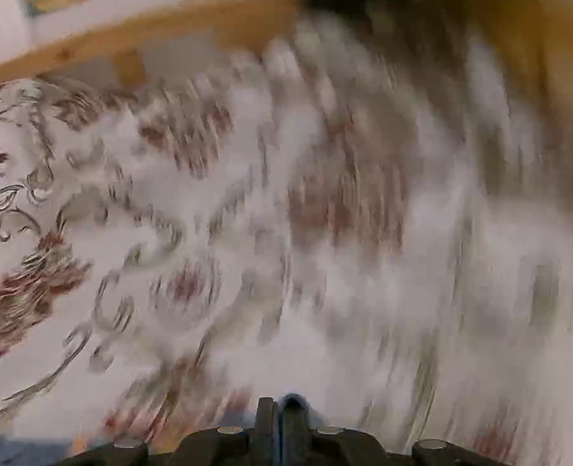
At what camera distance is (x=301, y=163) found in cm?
46.5

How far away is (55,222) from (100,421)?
0.319 meters

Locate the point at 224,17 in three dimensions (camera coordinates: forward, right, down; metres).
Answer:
(0.735, -0.102, -0.367)

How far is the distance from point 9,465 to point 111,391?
0.096 meters

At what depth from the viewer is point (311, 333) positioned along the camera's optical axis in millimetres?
311

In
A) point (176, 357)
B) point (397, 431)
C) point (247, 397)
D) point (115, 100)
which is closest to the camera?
point (397, 431)

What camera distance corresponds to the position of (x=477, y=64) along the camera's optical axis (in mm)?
514

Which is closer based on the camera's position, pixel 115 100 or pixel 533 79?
pixel 533 79

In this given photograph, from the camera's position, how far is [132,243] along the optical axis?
47.4 centimetres

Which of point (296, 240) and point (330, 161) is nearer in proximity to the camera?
point (296, 240)

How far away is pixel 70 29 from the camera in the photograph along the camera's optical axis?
2.514ft

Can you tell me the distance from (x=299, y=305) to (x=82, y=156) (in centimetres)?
39.0

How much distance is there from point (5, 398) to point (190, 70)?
628 mm

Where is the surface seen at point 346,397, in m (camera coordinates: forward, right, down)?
(0.267, 0.036, 0.097)

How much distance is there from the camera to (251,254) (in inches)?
15.89

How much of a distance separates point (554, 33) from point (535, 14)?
0.128 ft

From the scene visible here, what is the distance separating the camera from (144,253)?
1.482ft

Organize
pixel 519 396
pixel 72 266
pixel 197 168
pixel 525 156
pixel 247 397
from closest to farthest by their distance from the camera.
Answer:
pixel 519 396 < pixel 247 397 < pixel 525 156 < pixel 72 266 < pixel 197 168

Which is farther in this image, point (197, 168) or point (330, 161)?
point (197, 168)

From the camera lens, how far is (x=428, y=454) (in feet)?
0.261

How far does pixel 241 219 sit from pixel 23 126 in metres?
0.425

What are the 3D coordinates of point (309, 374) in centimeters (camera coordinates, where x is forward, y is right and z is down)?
(28.2, 1.4, 8.7)

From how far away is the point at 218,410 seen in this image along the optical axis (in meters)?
0.267
